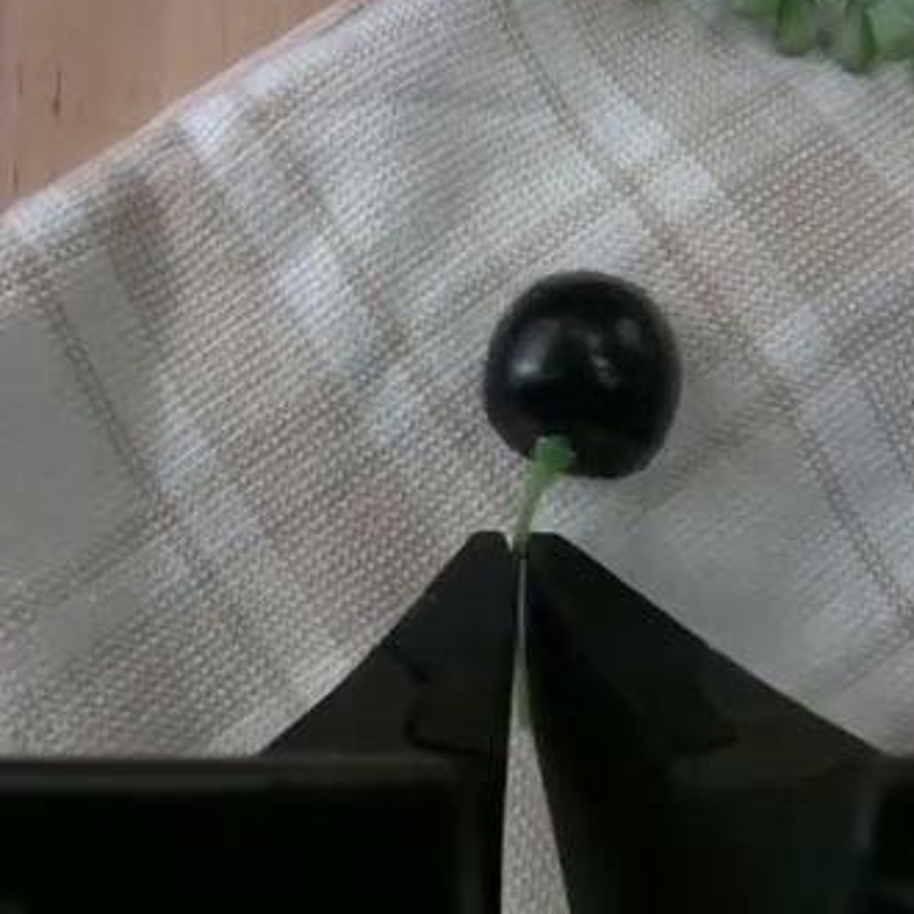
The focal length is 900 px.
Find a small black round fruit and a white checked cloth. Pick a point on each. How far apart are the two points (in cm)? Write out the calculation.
Small black round fruit: pixel (583, 386), depth ≈ 10.3 cm
White checked cloth: pixel (59, 488), depth ≈ 11.3 cm
Offset across the image ≈ 6.6 cm
Depth offset = 11.3 - 10.3 = 1.0 cm
Distance = sqrt(offset across the image^2 + depth offset^2) = sqrt(6.6^2 + 1.0^2) = 6.7 cm
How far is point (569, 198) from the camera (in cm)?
12.4
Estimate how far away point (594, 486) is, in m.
0.12
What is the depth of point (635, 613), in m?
0.08
